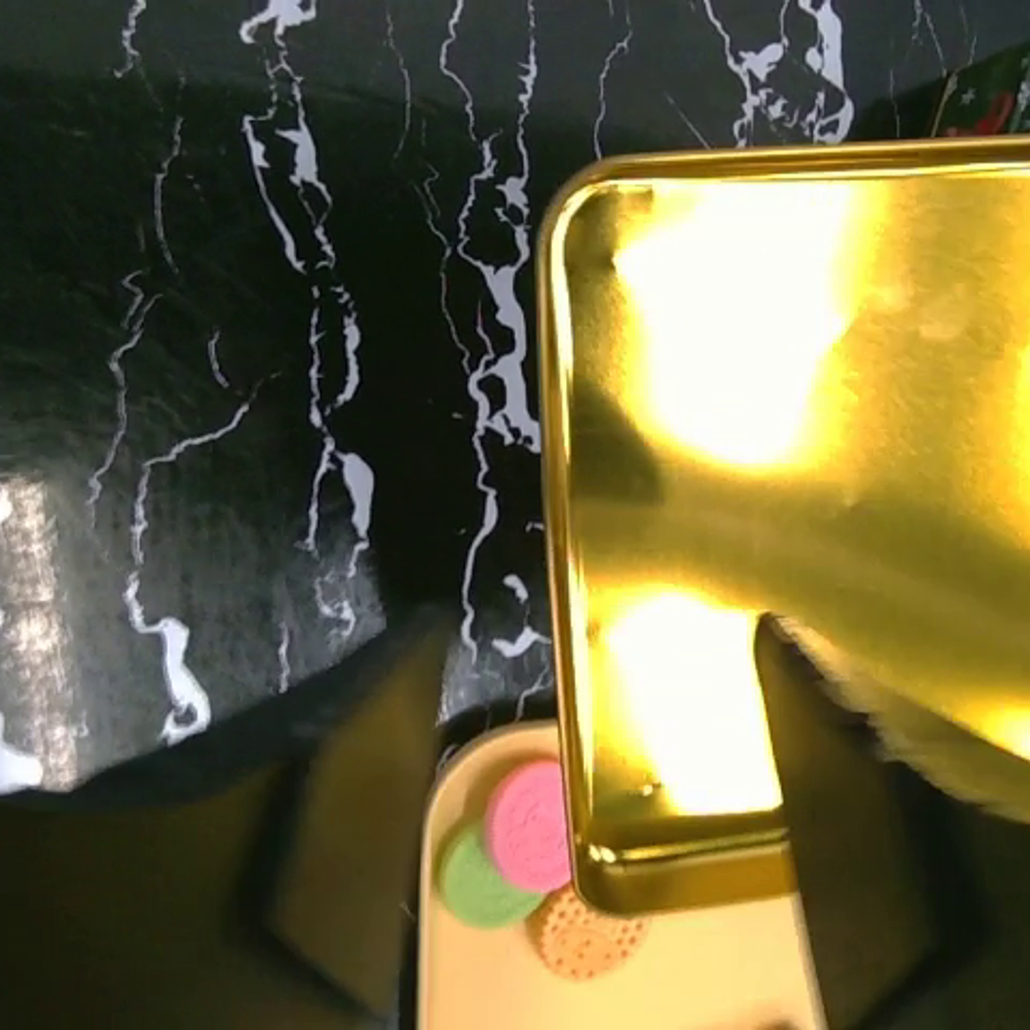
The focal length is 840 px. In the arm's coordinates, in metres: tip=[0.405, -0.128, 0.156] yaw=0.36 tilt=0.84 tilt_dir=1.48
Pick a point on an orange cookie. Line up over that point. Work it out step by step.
Orange cookie: at (578, 943)
Where the gripper would land: (420, 528)
Offset right in the picture ≈ 0.053 m
Offset up in the picture ≈ -0.160 m
Picture right, in the arm's axes = (cos(yaw), sin(yaw)) = (cos(0.36), sin(0.36)) = (0.936, 0.352)
Picture up, in the arm's axes = (-sin(yaw), cos(yaw)) = (-0.352, 0.936)
Move = offset right · picture right + offset up · picture up = 0.053 · (0.936, 0.352) + (-0.160) · (-0.352, 0.936) = (0.106, -0.131) m
Target = tip + move = (0.405, -0.128) + (0.106, -0.131) = (0.511, -0.259) m
Length of the move = √(0.106² + (-0.131)²) = 0.169 m
Already lined up (within 0.02 m)? 0.169 ≥ 0.02, so no
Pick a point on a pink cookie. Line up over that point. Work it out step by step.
Pink cookie: at (526, 816)
Where the gripper would land: (420, 528)
Offset right in the picture ≈ 0.031 m
Offset up in the picture ≈ -0.102 m
Picture right, in the arm's axes = (cos(yaw), sin(yaw)) = (cos(0.36), sin(0.36)) = (0.936, 0.352)
Picture up, in the arm's axes = (-sin(yaw), cos(yaw)) = (-0.352, 0.936)
Move = offset right · picture right + offset up · picture up = 0.031 · (0.936, 0.352) + (-0.102) · (-0.352, 0.936) = (0.065, -0.085) m
Target = tip + move = (0.405, -0.128) + (0.065, -0.085) = (0.470, -0.213) m
Length of the move = √(0.065² + (-0.085)²) = 0.107 m
Already lined up (within 0.02 m)? 0.107 ≥ 0.02, so no
